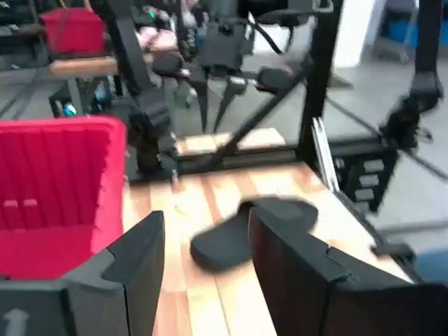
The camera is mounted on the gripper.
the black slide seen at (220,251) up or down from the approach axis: down
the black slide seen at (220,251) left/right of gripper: right
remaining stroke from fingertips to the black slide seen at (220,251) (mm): 293
